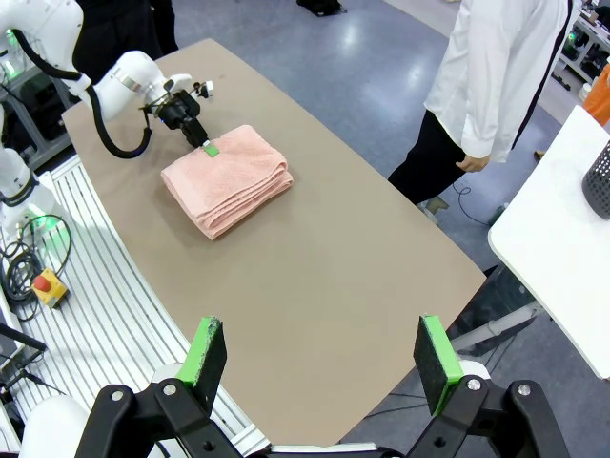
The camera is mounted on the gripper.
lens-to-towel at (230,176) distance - 73.8 cm.
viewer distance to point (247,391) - 58.9 cm.
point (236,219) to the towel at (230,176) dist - 9.9 cm.
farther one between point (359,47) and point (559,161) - Point (359,47).
